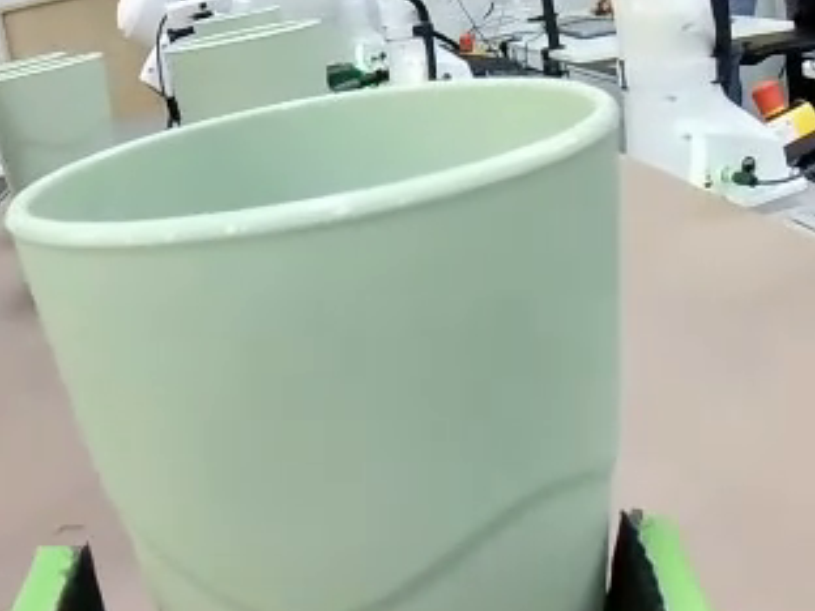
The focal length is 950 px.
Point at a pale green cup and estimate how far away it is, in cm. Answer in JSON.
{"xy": [353, 429], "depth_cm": 10.1}
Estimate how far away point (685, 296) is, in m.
0.45
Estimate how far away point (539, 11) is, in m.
3.13
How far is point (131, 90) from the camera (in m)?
2.50
